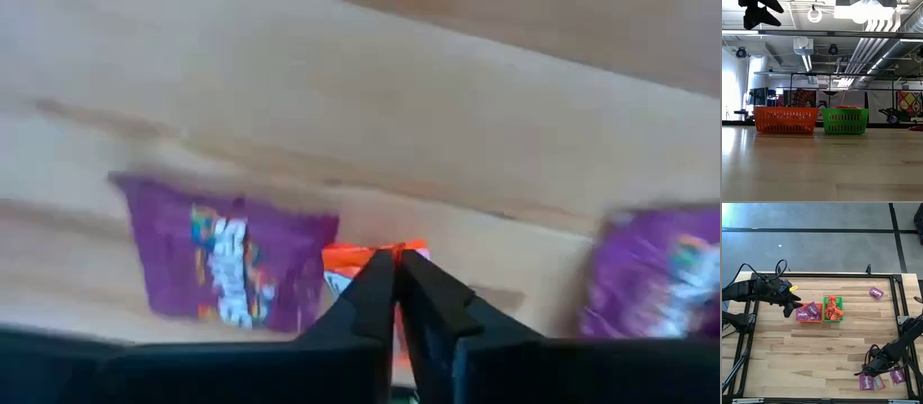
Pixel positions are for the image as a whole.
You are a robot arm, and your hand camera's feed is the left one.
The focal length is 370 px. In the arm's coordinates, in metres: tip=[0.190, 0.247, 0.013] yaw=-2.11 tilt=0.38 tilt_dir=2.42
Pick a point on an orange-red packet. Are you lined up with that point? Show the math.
Orange-red packet: at (351, 261)
Going straight down, the gripper lands at: (404, 211)
Error right in the picture ≈ -0.018 m
Error up in the picture ≈ -0.012 m
Picture right, in the arm's axes = (cos(yaw), sin(yaw)) = (cos(-2.11), sin(-2.11)) = (-0.513, -0.858)
Picture up, in the arm's axes = (-sin(yaw), cos(yaw)) = (0.858, -0.513)
Move = error right × picture right + error up × picture up = -0.018 × (-0.513, -0.858) + (-0.012) × (0.858, -0.513) = (-0.001, 0.022) m
Target = tip + move = (0.190, 0.247) + (-0.001, 0.022) = (0.189, 0.269) m
Distance to move = √((-0.001)² + 0.022²) = 0.022 m
Lined up (within 0.02 m)? 0.022 ≥ 0.02, so no
